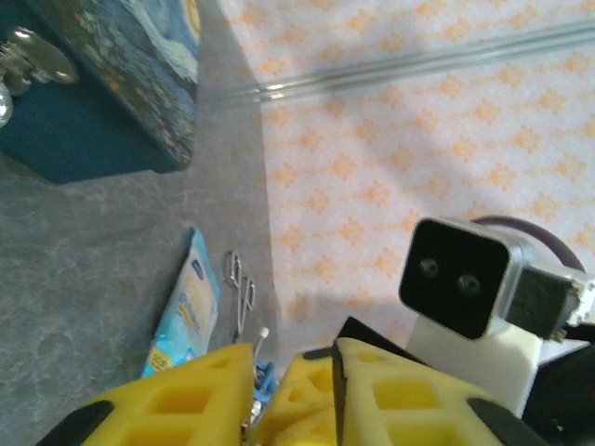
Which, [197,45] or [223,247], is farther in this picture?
[223,247]

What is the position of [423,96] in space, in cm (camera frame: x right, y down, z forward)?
(27.9, -27.4, 77.9)

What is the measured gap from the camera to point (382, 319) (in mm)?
703

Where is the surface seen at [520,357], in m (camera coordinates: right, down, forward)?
(0.089, 0.052, 0.142)

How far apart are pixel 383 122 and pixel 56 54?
29.06 inches

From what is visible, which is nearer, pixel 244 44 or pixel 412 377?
pixel 412 377

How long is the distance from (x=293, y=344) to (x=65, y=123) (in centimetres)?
64.4

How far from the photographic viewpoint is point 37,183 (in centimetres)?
18.6

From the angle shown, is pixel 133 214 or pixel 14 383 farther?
pixel 133 214

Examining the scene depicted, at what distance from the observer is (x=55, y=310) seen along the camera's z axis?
0.614ft

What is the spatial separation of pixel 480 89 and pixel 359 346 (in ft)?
2.729

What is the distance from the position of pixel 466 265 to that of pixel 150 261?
22.8cm

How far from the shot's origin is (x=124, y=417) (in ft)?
0.197

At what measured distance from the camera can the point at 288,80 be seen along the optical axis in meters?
0.809

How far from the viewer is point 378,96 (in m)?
0.796

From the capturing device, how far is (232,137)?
539mm

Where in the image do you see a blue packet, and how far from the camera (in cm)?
(191, 307), 30.7 cm

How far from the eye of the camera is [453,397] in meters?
0.063
